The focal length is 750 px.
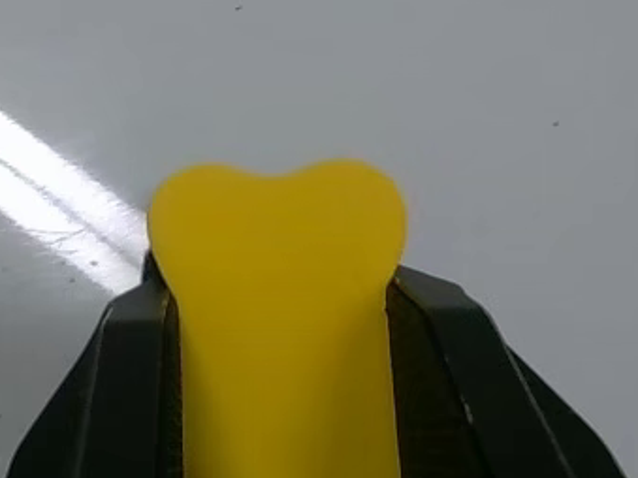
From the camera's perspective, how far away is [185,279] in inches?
3.73

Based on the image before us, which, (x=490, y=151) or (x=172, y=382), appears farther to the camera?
(x=490, y=151)

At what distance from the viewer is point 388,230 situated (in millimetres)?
100

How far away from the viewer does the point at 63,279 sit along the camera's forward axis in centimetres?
10.5

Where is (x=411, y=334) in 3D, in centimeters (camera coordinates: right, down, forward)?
(1.0, 1.1, 8.8)

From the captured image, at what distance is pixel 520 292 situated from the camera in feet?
0.381

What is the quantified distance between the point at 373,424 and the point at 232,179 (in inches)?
1.43

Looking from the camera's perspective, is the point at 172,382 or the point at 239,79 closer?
the point at 172,382

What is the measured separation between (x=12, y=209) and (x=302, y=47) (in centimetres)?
5.4

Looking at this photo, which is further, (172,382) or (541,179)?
(541,179)

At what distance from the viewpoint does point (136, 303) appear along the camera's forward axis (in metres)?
0.089

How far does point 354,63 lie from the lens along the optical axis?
12.4 centimetres

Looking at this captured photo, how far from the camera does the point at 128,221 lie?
11.0 centimetres

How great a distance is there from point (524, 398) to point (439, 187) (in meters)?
0.052

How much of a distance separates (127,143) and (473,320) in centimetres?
5.9

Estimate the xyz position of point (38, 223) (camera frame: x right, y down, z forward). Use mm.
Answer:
(-42, -2, 107)

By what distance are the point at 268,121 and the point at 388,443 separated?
54mm

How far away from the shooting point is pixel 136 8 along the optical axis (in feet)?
0.392

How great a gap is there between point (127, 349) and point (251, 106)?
0.054 meters

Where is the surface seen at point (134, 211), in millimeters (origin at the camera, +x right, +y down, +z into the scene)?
(-28, -4, 111)

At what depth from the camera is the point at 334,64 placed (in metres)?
0.123
